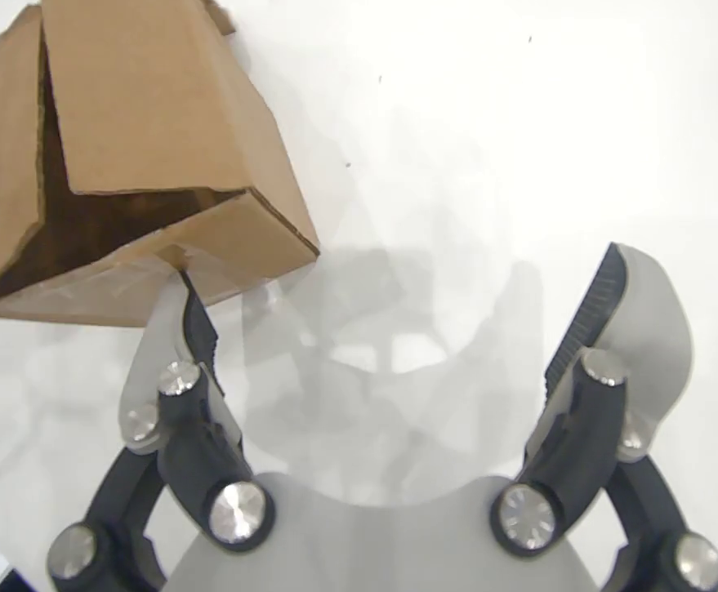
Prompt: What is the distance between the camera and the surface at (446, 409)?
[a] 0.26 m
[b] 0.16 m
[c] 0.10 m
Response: [b]

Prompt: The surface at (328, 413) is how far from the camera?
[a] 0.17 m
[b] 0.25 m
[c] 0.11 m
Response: [a]

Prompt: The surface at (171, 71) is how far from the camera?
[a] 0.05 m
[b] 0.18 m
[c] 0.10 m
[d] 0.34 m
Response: [c]

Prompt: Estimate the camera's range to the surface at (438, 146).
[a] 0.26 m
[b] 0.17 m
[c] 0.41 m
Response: [b]

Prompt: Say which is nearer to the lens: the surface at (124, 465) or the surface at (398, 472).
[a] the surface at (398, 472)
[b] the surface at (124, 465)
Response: [b]

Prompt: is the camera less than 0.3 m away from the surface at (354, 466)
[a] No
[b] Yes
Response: [b]

